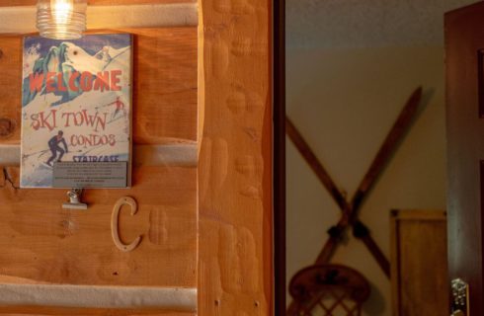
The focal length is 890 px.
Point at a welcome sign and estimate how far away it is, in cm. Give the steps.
Location: (76, 111)
Edge pixels: (70, 186), (82, 38)
Size in pixels = sqrt((82 - 70)**2 + (186 - 38)**2) = 148 px
Actual size ~ 37.7 cm
Depth = focal length * actual size / size in pixels = 890 * 37.7 / 148 = 226.7 cm
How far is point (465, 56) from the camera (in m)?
3.182
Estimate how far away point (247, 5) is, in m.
2.222
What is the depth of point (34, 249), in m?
2.281
